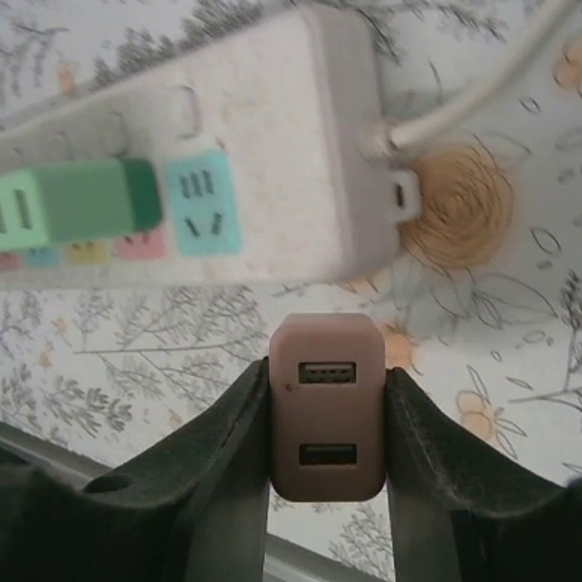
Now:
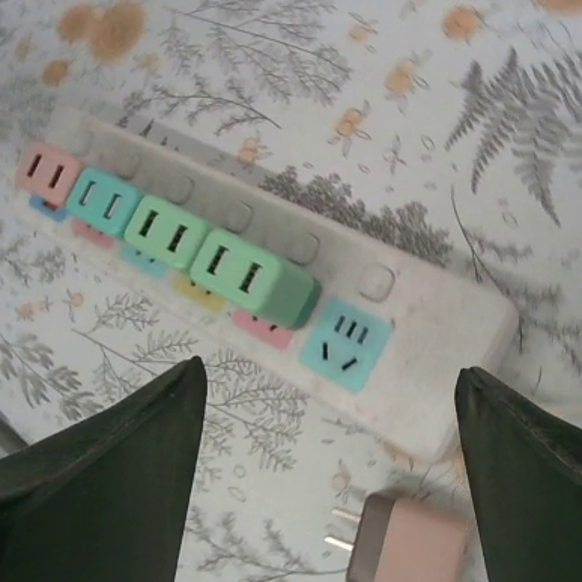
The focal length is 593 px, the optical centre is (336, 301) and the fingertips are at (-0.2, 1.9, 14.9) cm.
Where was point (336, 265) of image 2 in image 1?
[145, 126]
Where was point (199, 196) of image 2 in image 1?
[29, 158]
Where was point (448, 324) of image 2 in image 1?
[264, 95]
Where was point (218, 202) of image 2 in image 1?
[43, 151]
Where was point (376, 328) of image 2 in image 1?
[213, 163]
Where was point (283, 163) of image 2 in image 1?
[90, 62]
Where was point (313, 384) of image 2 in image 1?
[204, 271]
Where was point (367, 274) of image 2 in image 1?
[169, 110]
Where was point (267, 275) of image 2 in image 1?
[31, 195]
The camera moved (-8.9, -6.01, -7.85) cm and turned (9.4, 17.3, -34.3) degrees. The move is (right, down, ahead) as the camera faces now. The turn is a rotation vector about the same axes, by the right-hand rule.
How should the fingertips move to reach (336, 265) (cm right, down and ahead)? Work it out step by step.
Match in image 1: (145, 126)
Lens distortion: small
With the camera's turn undone = (145, 126) rotated by (-9.4, -17.3, 34.3) degrees = (69, 73)
Shift in x = 69 − 336 = -267 px
Pixels from centre = 69 − 336 = -267 px
Depth = (focal length × move right − pixels from centre × move ahead) / shift = (593 × (-8.9) − (-267) × (-7.85)) / (-267) = (-5277.7 − 2095.95) / (-267) = -7373.65 / (-267) = 27.6 cm
Right of the camera = (x − centre x) × depth / focal length = (336 − 336) × 27.6 / 593 = 0.0 cm
Down from the camera = (y − centre y) × depth / focal length = (265 − 301) × 27.6 / 593 = -1.7 cm
Offset = (right, down, depth) − fingertips = (0.0, -1.7, 27.6) − (-0.2, 1.9, 14.9) = (0.2, -3.6, 12.7) cm
Would the fingertips close on that exact spot? no
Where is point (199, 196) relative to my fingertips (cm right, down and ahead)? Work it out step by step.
Match in image 1: (29, 158)
Lens distortion: small
With the camera's turn undone = (29, 158) rotated by (-9.4, -17.3, 34.3) degrees = (-71, 11)
Shift in x = -71 − 199 = -270 px
Pixels from centre = -71 − 336 = -407 px
Depth = (focal length × move right − pixels from centre × move ahead) / shift = (593 × (-8.9) − (-407) × (-7.85)) / (-270) = (-5277.7 − 3194.95) / (-270) = -8472.65 / (-270) = 31.4 cm
Right of the camera = (x − centre x) × depth / focal length = (199 − 336) × 31.4 / 593 = -7.3 cm
Down from the camera = (y − centre y) × depth / focal length = (196 − 301) × 31.4 / 593 = -5.6 cm
Offset = (right, down, depth) − fingertips = (-7.3, -5.6, 31.4) − (-0.2, 1.9, 14.9) = (-7.1, -7.5, 16.5) cm
Would the fingertips close on that exact spot? no
